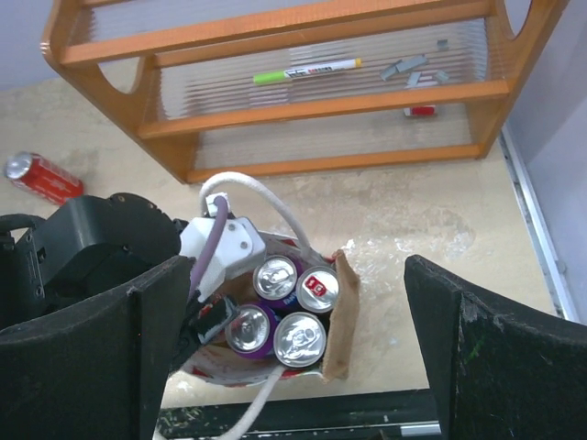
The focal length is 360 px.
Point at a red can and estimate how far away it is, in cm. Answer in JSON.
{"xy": [31, 173], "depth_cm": 57.5}
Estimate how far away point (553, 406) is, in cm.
6.4
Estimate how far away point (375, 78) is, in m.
0.447
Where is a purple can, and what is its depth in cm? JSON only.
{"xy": [249, 334], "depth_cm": 40.8}
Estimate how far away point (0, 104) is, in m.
0.821
